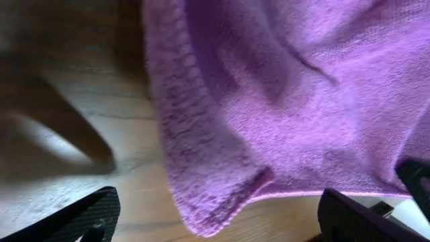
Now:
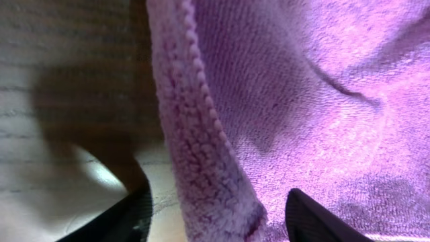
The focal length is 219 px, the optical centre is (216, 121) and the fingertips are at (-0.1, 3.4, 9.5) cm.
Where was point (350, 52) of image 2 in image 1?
[313, 29]
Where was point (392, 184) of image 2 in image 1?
[340, 151]
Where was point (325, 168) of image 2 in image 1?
[289, 134]
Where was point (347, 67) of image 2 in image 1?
[310, 43]
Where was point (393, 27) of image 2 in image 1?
[349, 11]
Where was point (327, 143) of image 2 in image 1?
[291, 110]
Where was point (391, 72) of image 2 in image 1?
[345, 49]
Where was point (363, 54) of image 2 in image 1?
[323, 33]
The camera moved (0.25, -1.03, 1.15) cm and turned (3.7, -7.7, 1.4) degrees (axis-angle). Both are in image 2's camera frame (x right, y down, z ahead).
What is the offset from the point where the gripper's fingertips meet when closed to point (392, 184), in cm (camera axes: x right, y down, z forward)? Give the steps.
In image 1: (340, 151)
Lens distortion: small
Corrected for the turn = (340, 151) rotated by (-3.7, 7.7, -1.4) degrees = (385, 165)
Parallax in y = 165 - 184 = -19 px
Pixels from centre = 165 - 121 = 44 px
Depth = (focal length × move down - pixels from centre × move ahead) / parallax = (219 × (-1.03) - 44 × 1.15) / (-19) = (-225.57 - 50.6) / (-19) = -276.17 / (-19) = 14.5 cm
Right of the camera ≈ 11.8 cm
Down from the camera ≈ 4.3 cm
Offset = (right, down, depth) - fingertips = (11.8, 4.3, 14.5) - (-0.1, 3.4, 9.5) = (11.9, 0.9, 5.0) cm
Between the fingers? no
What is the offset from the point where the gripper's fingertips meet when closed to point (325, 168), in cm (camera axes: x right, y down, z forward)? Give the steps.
In image 1: (289, 134)
Lens distortion: small
Corrected for the turn = (289, 134) rotated by (-3.7, 7.7, -1.4) degrees = (325, 147)
Parallax in y = 147 - 168 = -21 px
Pixels from centre = 147 - 121 = 26 px
Depth = (focal length × move down - pixels from centre × move ahead) / parallax = (219 × (-1.03) - 26 × 1.15) / (-21) = (-225.57 - 29.9) / (-21) = -255.47 / (-21) = 12.2 cm
Right of the camera = (x - centre x) × depth / focal length = (325 - 216) × 12.2 / 219 = 6.1 cm
Down from the camera = (y - centre y) × depth / focal length = (168 - 121) × 12.2 / 219 = 2.6 cm
Offset = (right, down, depth) - fingertips = (6.1, 2.6, 12.2) - (-0.1, 3.4, 9.5) = (6.2, -0.8, 2.7) cm
Between the fingers? no
